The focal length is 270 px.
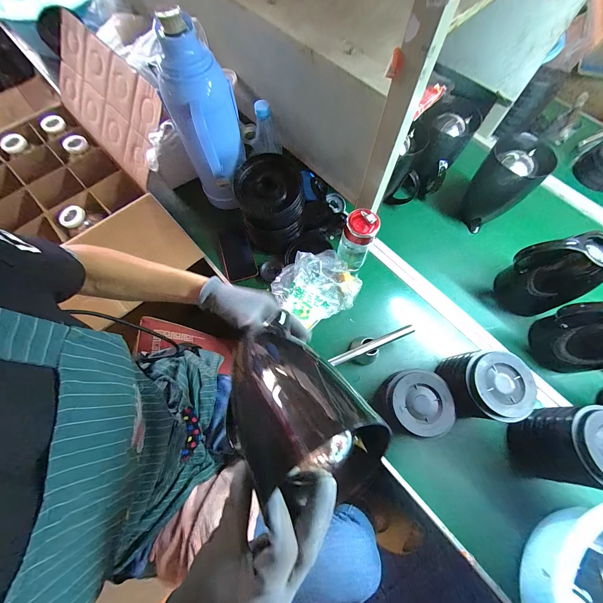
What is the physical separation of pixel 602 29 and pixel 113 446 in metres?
2.133

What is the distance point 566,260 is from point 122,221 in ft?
3.159

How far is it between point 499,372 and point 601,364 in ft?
0.754

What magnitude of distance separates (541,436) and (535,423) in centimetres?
2.3

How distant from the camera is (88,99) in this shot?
70.4 centimetres

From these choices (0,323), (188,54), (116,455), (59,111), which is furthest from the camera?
(59,111)

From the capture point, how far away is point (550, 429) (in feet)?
1.643

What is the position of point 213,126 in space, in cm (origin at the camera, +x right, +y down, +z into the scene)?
(-18.6, -36.8, 56.7)

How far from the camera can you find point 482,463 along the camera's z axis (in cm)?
55.1

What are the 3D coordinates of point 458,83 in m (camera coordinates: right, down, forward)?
(0.513, -0.710, 0.878)

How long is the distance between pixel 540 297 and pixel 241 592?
2.370 ft

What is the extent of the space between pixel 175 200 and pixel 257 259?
0.289 meters

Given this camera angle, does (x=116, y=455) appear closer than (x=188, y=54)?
Yes

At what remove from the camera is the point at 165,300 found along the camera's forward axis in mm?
418

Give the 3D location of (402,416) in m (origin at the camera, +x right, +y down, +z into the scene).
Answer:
(0.181, 0.207, 0.485)

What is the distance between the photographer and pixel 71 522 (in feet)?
0.845

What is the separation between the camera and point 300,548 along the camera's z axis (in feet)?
0.714

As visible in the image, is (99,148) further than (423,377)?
Yes

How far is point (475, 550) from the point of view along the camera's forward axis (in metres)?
0.501

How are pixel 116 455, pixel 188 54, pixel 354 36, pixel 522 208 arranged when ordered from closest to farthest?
pixel 116 455 → pixel 188 54 → pixel 354 36 → pixel 522 208

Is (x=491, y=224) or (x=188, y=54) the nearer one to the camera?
(x=188, y=54)

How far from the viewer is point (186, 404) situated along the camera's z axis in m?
0.459

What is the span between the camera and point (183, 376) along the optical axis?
499 mm
